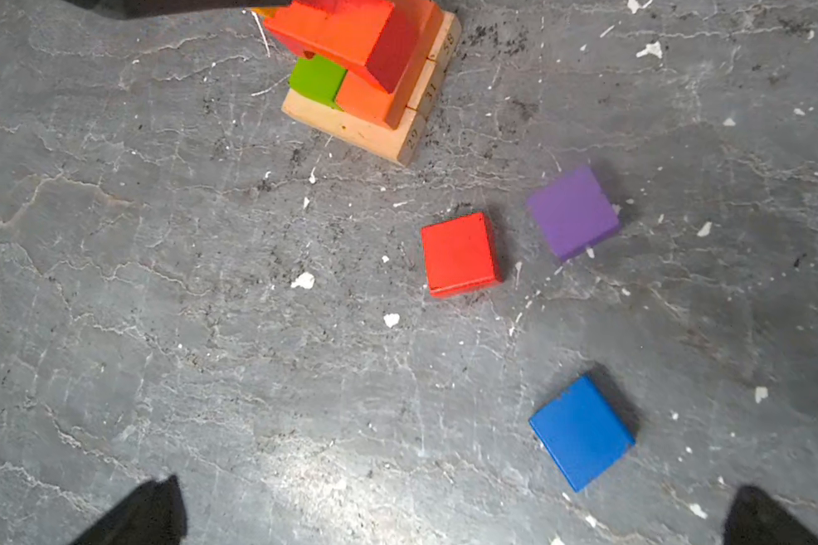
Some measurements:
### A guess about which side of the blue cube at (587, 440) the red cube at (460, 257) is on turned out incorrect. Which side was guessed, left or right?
Right.

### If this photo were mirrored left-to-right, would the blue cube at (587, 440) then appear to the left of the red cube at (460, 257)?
Yes.

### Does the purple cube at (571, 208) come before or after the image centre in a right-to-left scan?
Before.

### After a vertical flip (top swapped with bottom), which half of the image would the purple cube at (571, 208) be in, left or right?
Right.

